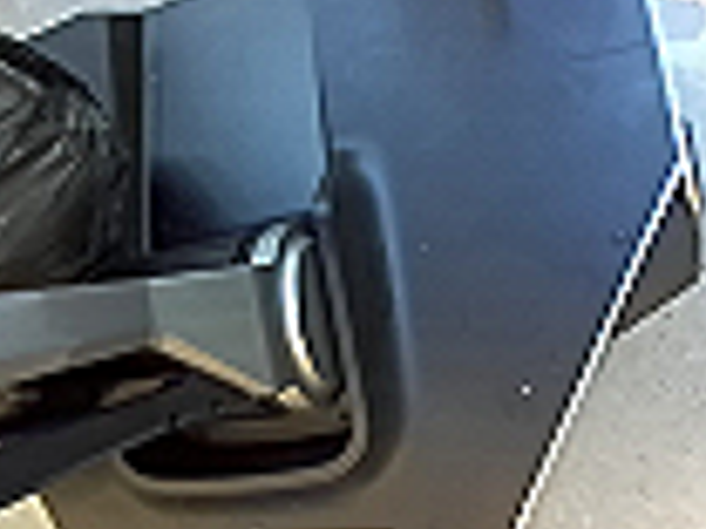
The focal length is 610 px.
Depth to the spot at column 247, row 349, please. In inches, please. 13.3 in
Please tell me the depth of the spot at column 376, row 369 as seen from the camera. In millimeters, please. 415 mm
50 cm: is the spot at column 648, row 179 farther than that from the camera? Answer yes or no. No
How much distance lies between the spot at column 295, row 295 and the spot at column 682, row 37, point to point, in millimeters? 503 mm
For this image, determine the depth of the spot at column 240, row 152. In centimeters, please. 49.8 cm
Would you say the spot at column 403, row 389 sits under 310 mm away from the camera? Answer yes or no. No
